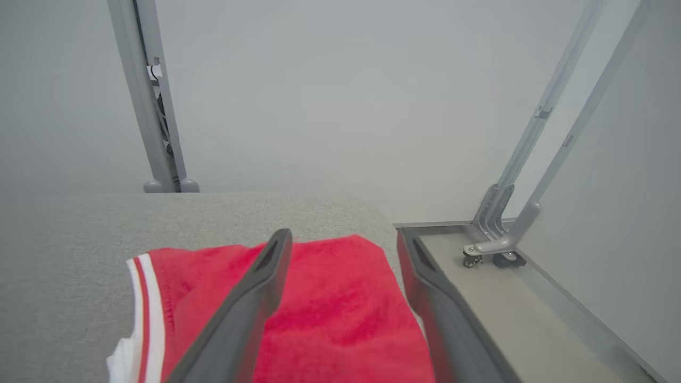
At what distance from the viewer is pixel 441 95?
656 mm

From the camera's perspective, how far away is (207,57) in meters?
0.502

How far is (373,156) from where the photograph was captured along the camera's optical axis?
0.713 m

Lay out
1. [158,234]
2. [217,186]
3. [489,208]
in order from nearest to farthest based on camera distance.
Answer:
[158,234], [217,186], [489,208]

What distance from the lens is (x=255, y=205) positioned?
14.46 inches

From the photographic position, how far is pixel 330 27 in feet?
1.706

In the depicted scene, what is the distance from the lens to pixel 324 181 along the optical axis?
723 mm

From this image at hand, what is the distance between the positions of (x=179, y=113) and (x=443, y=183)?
2.397 ft

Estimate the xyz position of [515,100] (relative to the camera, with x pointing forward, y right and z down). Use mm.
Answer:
(711, 483, -310)

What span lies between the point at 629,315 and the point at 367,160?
69.6 centimetres

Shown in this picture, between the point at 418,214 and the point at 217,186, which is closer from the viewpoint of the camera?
the point at 217,186

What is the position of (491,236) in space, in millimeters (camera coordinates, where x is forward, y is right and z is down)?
(925, 539, 85)

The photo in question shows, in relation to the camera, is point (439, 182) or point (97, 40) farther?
point (439, 182)

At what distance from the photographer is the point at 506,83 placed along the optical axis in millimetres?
677

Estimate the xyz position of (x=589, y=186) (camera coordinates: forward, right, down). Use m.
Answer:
(0.619, 0.607, -0.062)

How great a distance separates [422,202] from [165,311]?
793 millimetres

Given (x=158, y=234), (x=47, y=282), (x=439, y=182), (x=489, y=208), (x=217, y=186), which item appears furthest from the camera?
(x=489, y=208)

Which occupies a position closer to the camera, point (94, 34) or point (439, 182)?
point (94, 34)

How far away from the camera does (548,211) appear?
2.365ft

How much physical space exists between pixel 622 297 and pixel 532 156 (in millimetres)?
457

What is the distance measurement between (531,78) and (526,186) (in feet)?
1.107

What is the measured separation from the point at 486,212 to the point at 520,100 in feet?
1.236

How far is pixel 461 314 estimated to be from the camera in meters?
0.068
